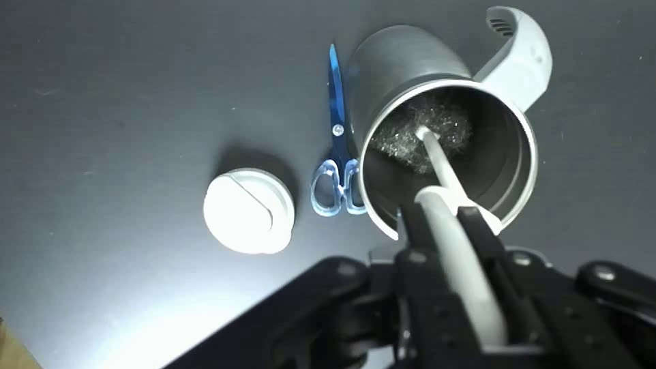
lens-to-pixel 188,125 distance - 18.6 in.
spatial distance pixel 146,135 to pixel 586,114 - 16.1 in.
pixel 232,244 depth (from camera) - 19.7 in.
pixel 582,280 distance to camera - 4.7 in.
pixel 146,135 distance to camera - 18.8 in.
